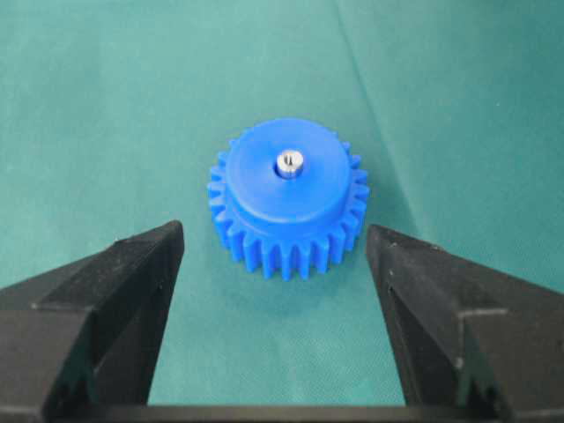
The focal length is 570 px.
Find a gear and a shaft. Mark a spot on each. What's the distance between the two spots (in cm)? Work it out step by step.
Gear: pixel (287, 196), depth: about 25.9 cm
Shaft: pixel (289, 162), depth: about 26.7 cm
Offset across the image: about 1.6 cm
Depth offset = 26.7 - 25.9 = 0.8 cm
Distance = sqrt(offset across the image^2 + depth offset^2) = sqrt(1.6^2 + 0.8^2) = 1.8 cm
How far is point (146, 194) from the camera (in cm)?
31.2
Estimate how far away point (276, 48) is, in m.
0.36
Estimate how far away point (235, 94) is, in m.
0.35
